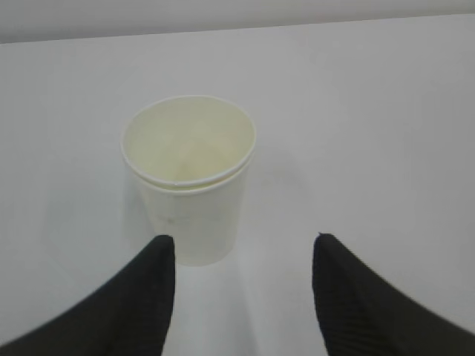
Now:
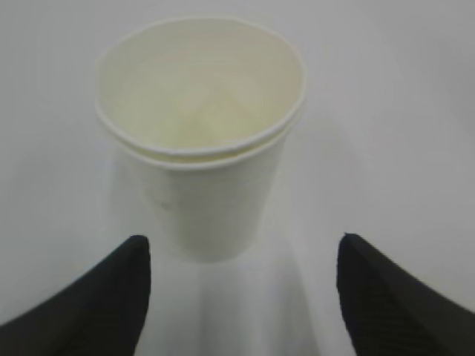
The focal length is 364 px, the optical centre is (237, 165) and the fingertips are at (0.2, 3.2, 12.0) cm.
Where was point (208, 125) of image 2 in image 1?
[193, 164]
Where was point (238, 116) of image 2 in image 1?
[213, 157]
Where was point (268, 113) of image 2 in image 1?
[232, 153]
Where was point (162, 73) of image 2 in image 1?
[163, 130]
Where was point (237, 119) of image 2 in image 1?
[212, 159]
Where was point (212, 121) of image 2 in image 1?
[196, 161]
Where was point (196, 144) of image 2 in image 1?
[185, 178]
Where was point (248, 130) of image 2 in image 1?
[220, 165]
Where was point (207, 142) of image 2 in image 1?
[193, 176]
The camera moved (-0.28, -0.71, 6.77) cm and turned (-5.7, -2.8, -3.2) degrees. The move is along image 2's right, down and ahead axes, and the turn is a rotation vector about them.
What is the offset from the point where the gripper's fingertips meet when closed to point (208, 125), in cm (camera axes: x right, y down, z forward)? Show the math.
In image 1: (193, 164)
Lens distortion: small
Corrected for the turn = (193, 164) rotated by (5.7, 2.8, 3.2) degrees = (212, 126)
Parallax in x = 212 − 208 = 4 px, too small to triangulate
Depth by eye ≈ 17.3 cm
Right of the camera = (x − centre x) × depth / focal length = (208 − 237) × 17.3 / 364 = -1.4 cm
Down from the camera = (y − centre y) × depth / focal length = (125 − 165) × 17.3 / 364 = -1.9 cm
Offset = (right, down, depth) − fingertips = (-1.4, -1.9, 17.3) − (0.2, 3.2, 12.0) = (-1.6, -5.1, 5.3) cm
Would closing now pinch that exact spot? no
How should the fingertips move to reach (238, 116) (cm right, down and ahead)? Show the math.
In image 1: (213, 157)
Lens distortion: small
Corrected for the turn = (213, 157) rotated by (5.7, 2.8, 3.2) degrees = (232, 120)
Parallax in x = 232 − 238 = -6 px, too small to triangulate
Depth by eye ≈ 16.6 cm
Right of the camera = (x − centre x) × depth / focal length = (238 − 237) × 16.6 / 364 = 0.0 cm
Down from the camera = (y − centre y) × depth / focal length = (116 − 165) × 16.6 / 364 = -2.2 cm
Offset = (right, down, depth) − fingertips = (0.0, -2.2, 16.6) − (0.2, 3.2, 12.0) = (-0.2, -5.4, 4.6) cm
Would closing now pinch that exact spot? no
